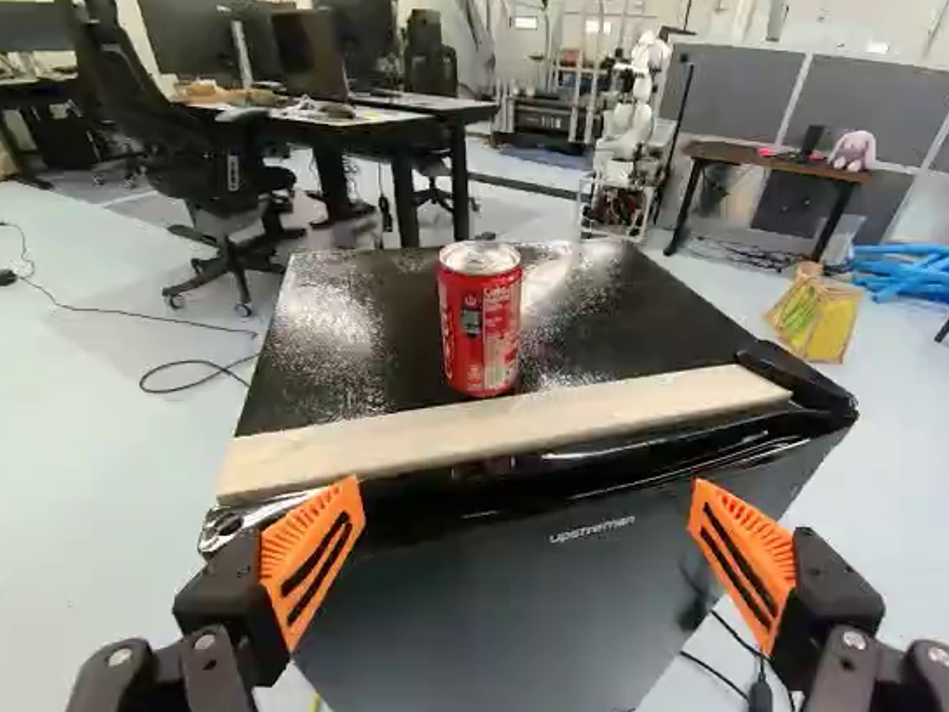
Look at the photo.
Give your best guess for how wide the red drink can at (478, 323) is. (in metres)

0.057 metres.

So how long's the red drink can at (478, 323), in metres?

0.116 metres.

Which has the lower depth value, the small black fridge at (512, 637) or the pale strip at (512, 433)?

The pale strip.

